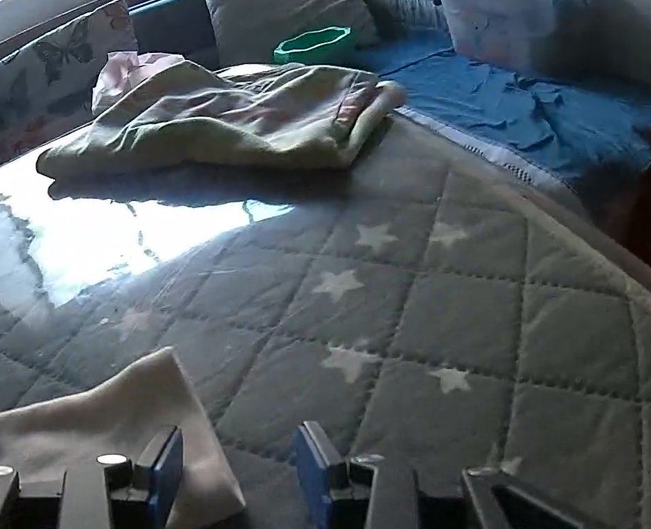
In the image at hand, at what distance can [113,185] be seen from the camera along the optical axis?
1.219 feet

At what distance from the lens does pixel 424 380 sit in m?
0.18

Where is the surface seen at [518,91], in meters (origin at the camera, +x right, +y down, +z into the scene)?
(0.474, -0.418, 1.143)

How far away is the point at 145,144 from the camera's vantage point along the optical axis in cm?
36.5

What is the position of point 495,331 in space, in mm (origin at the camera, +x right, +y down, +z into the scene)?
(65, 24, 189)

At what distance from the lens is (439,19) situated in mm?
1546

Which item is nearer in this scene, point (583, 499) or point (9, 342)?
point (583, 499)

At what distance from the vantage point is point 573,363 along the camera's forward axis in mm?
170

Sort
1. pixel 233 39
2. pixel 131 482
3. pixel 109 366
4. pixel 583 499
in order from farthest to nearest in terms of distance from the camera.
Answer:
1. pixel 233 39
2. pixel 109 366
3. pixel 583 499
4. pixel 131 482

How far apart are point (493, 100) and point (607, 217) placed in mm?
396

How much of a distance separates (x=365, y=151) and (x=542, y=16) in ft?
3.71

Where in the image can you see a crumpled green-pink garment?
(225, 122)

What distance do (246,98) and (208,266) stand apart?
21.8 cm

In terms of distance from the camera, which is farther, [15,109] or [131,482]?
[15,109]

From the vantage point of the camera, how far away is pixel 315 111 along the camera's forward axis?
37.0cm

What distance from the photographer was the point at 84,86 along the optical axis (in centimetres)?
156.7

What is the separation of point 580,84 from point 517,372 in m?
1.26

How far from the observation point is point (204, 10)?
176.5 centimetres
